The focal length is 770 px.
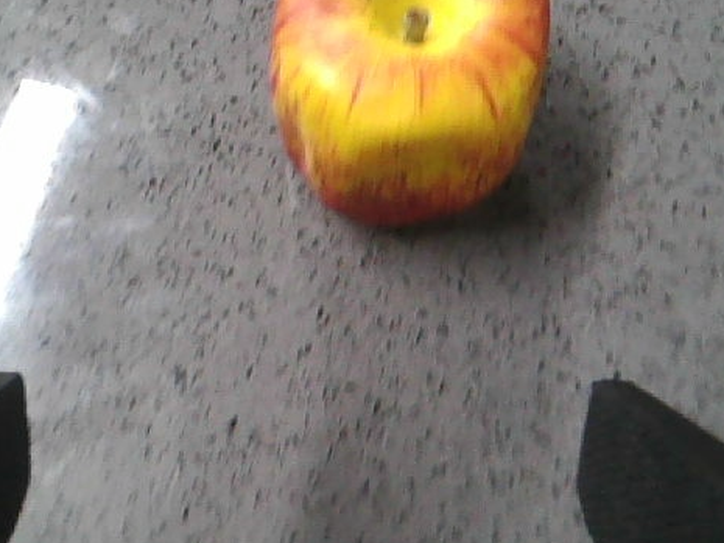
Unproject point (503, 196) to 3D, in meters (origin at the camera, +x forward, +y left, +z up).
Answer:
(0.223, -0.041, 0.022)

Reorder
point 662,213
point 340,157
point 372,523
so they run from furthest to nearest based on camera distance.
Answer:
1. point 662,213
2. point 372,523
3. point 340,157

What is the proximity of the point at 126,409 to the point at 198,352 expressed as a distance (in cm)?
2.4

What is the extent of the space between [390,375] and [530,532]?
53mm

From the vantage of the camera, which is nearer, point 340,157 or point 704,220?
point 340,157

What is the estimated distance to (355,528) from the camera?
20.3 cm

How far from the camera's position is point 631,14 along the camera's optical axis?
0.239 meters

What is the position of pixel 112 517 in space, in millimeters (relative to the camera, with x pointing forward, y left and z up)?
(202, 65, -64)

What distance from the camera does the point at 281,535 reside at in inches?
7.96

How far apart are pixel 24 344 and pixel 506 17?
0.152 m

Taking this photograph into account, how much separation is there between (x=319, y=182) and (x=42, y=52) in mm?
106

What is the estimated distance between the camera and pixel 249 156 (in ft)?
0.733

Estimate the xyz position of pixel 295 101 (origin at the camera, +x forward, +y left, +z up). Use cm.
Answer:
(16.9, 1.5, 3.8)

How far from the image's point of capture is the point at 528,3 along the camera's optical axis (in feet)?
0.549

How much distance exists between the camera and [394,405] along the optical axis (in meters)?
0.210

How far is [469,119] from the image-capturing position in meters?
0.166

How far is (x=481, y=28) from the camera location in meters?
0.165

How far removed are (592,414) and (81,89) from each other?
7.03 inches

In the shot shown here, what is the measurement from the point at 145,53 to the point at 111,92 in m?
0.016

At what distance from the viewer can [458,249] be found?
0.720 ft

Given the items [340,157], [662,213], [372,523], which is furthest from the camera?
[662,213]

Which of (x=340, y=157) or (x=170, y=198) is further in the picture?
(x=170, y=198)
